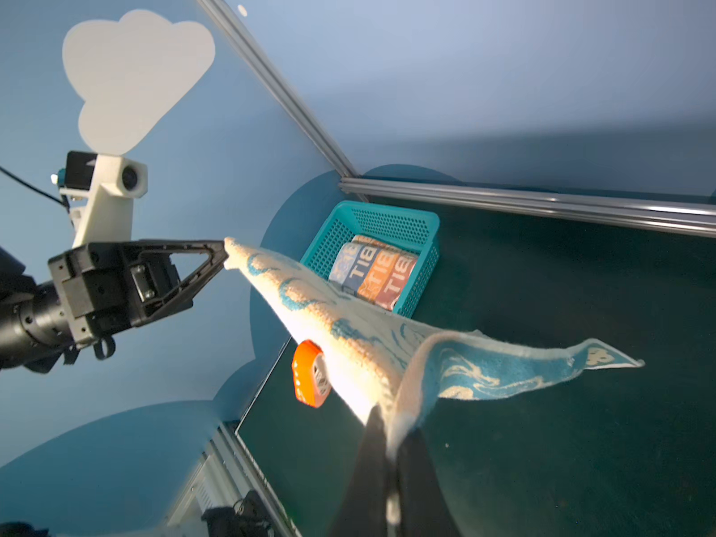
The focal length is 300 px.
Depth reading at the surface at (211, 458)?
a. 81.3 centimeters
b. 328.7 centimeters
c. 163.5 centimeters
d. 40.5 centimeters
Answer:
a
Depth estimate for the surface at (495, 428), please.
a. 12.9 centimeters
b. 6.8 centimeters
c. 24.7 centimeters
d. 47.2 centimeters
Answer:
d
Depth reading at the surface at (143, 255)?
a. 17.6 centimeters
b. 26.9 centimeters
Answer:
b
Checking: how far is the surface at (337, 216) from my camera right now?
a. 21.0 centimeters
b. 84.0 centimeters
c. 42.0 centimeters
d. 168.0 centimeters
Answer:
b
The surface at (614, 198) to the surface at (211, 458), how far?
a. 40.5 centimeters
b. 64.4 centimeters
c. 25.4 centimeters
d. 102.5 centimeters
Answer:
d
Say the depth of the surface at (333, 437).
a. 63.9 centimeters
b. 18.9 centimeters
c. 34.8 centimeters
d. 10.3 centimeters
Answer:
a
